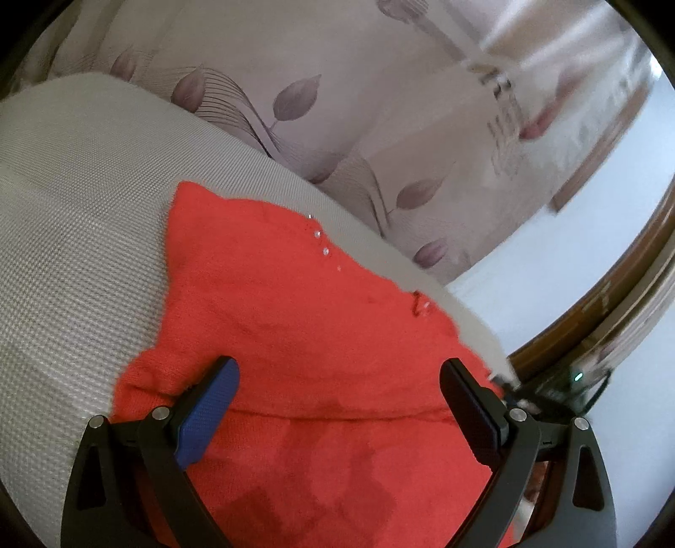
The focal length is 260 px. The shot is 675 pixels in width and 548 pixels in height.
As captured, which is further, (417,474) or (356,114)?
(356,114)

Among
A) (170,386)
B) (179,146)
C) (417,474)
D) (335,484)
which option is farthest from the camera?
(179,146)

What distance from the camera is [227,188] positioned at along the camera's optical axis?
0.717 ft

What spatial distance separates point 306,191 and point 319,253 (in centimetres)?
14.4

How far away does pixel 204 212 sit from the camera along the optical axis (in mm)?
148

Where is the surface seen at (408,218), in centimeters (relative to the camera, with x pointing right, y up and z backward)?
(12.0, 11.1, -42.2)

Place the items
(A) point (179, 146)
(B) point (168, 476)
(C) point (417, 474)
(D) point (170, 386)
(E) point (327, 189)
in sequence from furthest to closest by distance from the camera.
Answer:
(E) point (327, 189) > (A) point (179, 146) > (C) point (417, 474) > (D) point (170, 386) > (B) point (168, 476)

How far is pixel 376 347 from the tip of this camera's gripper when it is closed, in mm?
79

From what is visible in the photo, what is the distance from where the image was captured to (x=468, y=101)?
247mm

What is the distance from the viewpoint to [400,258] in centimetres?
43.1

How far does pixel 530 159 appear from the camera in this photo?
334mm

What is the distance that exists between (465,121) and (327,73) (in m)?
0.201

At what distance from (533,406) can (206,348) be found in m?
0.384

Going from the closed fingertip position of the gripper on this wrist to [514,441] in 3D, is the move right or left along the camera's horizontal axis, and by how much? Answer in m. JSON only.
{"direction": "right", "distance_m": 0.051}

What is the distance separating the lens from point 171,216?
13.1cm

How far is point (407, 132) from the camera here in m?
0.307

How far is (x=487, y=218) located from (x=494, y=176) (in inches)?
3.46

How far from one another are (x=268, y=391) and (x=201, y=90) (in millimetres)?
395

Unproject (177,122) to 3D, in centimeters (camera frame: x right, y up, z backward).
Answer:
(-19.8, 19.9, -22.9)

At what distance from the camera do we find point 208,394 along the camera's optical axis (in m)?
0.078

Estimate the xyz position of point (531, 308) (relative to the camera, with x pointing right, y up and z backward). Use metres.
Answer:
(0.583, -0.074, -0.619)

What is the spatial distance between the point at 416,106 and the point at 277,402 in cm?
37.1

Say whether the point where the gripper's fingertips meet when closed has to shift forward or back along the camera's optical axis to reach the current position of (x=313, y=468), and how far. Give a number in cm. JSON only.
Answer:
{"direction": "back", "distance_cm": 2.5}

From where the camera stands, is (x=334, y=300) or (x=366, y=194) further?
(x=366, y=194)

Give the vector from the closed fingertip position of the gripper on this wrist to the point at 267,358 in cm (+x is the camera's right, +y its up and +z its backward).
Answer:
(-3.7, -0.5, 0.0)

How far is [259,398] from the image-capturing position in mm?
113
